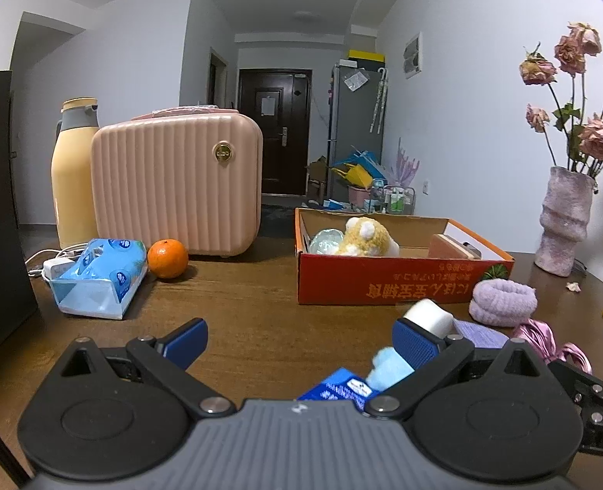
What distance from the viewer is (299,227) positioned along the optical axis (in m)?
0.42

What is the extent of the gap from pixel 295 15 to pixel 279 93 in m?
1.43

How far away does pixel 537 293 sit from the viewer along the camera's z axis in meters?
0.40

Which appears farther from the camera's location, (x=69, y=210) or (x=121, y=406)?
(x=69, y=210)

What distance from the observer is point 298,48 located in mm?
3906

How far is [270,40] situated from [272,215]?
3.92 meters

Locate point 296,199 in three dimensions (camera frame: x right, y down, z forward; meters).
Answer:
(-0.080, -0.723, 4.599)

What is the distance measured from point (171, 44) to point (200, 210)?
8.700 ft

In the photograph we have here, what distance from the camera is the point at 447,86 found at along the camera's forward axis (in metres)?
1.39

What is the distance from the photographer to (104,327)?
0.897ft

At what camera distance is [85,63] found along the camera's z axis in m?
1.98

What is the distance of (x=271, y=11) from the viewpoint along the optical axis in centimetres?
282.1

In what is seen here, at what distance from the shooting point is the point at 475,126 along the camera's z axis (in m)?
1.16

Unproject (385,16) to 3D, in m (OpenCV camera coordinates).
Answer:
(0.956, -2.621, 2.448)

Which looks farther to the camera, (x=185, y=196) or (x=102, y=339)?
(x=185, y=196)

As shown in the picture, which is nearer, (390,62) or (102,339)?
(102,339)

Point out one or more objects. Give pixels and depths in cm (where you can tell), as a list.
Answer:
- yellow plush toy (366, 235): 37.0 cm
- pink ribbed case (177, 184): 41.6 cm
- open red cardboard box (399, 287): 35.5 cm
- blue tissue pack (99, 277): 27.2 cm
- lilac fuzzy band (502, 303)
- yellow flask (72, 177): 41.4 cm

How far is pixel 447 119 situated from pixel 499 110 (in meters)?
0.52
